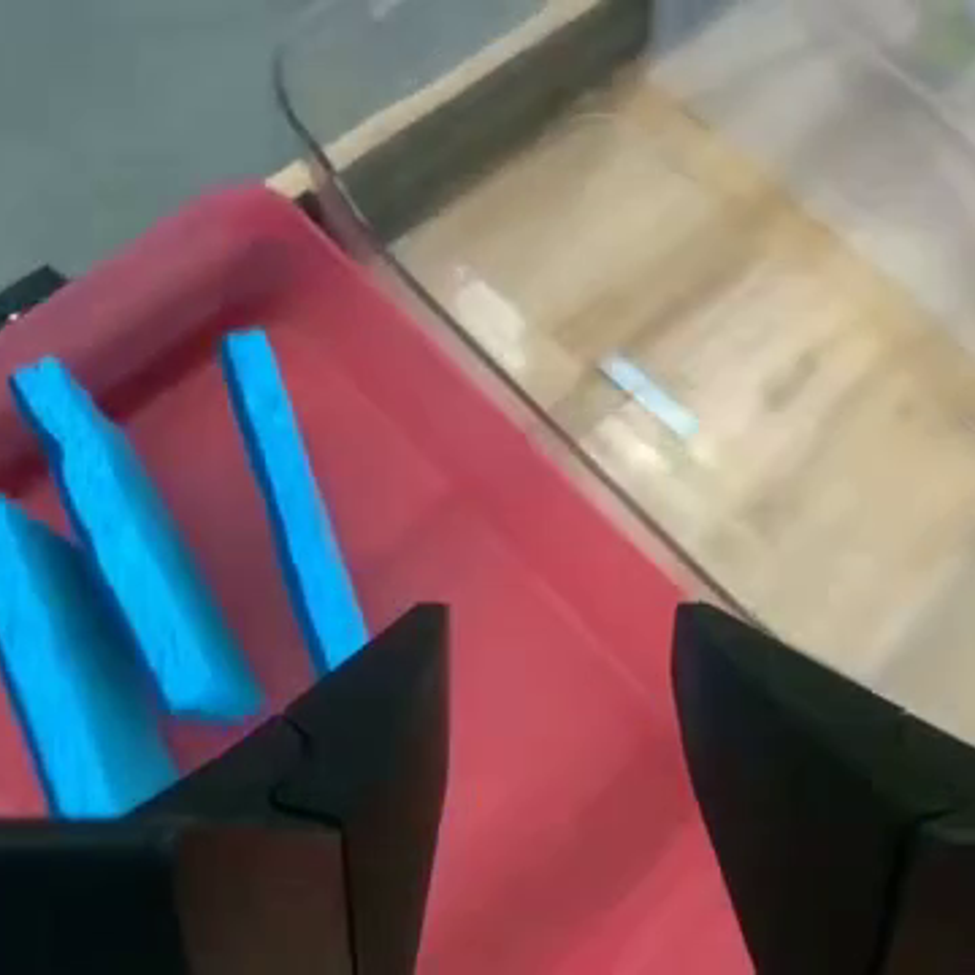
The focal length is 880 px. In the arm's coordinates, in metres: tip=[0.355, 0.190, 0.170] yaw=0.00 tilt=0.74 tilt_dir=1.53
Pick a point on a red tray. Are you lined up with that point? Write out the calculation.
Red tray: pixel (510, 681)
Going straight down, the gripper lands at: (501, 774)
Gap right in the picture: about 0.003 m
Gap up in the picture: about 0.029 m
Picture right, in the arm's axes = (cos(yaw), sin(yaw)) = (cos(0.00), sin(0.00)) = (1.000, 0.000)
Picture up, in the arm's axes = (-sin(yaw), cos(yaw)) = (0.000, 1.000)
Move = gap right * picture right + gap up * picture up = 0.003 * (1.000, 0.000) + 0.029 * (0.000, 1.000) = (0.003, 0.029) m
Target = tip + move = (0.355, 0.190) + (0.003, 0.029) = (0.358, 0.219) m
Length of the move = sqrt(0.003^2 + 0.029^2) = 0.029 m
Lined up (within 0.02 m)? 0.029 >= 0.02, so no
